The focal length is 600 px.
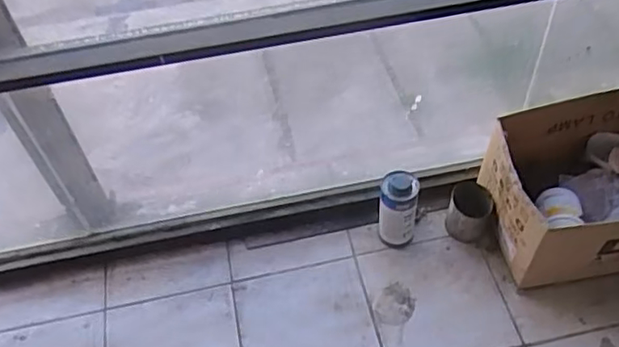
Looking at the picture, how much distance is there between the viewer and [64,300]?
150.6 cm

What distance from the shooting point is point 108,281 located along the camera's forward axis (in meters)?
1.536

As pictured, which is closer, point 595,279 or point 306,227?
point 595,279

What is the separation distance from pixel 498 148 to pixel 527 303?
366 mm

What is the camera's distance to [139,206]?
165.3 centimetres

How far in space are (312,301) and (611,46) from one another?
90.3 cm

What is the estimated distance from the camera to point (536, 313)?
4.499 feet

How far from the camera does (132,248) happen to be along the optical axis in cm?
156.7

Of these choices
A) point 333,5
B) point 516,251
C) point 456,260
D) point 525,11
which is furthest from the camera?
point 525,11

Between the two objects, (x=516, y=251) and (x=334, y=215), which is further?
(x=334, y=215)

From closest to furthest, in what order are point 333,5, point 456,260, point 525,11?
point 333,5, point 456,260, point 525,11

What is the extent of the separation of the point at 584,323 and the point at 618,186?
1.101 ft

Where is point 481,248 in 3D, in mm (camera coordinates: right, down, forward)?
(419, 185, 1473)

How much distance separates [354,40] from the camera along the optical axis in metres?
2.448

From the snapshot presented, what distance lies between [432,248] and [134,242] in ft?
2.513

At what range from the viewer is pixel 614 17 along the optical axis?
1.316 m

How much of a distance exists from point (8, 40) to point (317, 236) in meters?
0.833

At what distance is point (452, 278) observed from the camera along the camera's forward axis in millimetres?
1452

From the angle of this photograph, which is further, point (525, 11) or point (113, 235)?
point (525, 11)

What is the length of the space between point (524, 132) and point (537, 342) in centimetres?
47.0

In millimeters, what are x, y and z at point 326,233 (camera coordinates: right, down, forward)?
(43, 155, 1550)

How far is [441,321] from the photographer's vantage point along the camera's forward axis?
54.79 inches

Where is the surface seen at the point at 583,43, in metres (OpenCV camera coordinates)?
(0.618, -0.293, 1.363)
